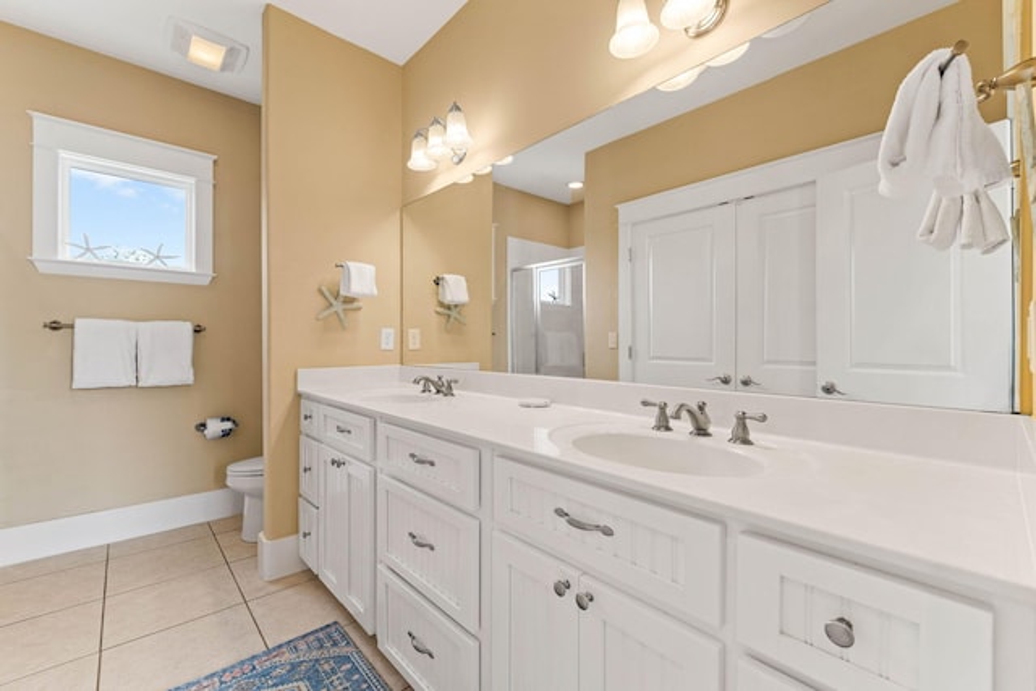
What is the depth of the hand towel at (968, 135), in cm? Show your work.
Edge pixels: (940, 65), (988, 188)
Actual size ≈ 19.1 cm
Apparent size = sqrt((988 - 940)^2 + (188 - 65)^2) = 132 px
Focal length ≈ 450 px
Distance = focal length * actual size / apparent size = 450 * 19.1 / 132 = 65.1 cm
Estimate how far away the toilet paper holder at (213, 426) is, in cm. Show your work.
Edge pixels: (196, 431), (238, 424)
Actual size ≈ 24.4 cm
Apparent size = sqrt((238 - 196)^2 + (431 - 424)^2) = 43 px
Distance = focal length * actual size / apparent size = 450 * 24.4 / 43 = 255.3 cm
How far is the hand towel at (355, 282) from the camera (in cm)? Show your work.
Edge pixels: (340, 279), (376, 279)
Actual size ≈ 17.1 cm
Apparent size = 376 - 340 = 36 px
Distance = focal length * actual size / apparent size = 450 * 17.1 / 36 = 213.8 cm
